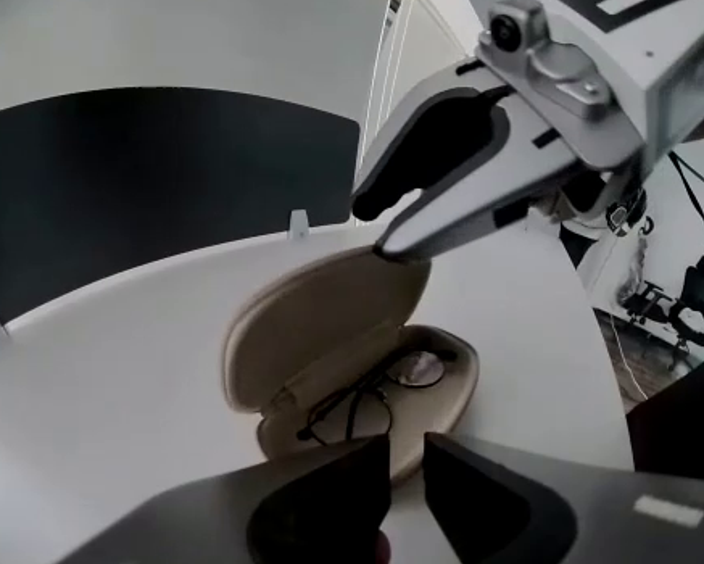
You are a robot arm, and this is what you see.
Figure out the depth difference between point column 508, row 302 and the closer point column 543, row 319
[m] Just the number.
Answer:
0.044
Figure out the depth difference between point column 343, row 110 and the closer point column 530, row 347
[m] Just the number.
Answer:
0.506
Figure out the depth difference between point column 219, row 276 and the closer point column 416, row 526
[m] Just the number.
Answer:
0.253
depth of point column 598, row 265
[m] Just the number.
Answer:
1.809
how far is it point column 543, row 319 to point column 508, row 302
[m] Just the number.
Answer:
0.063
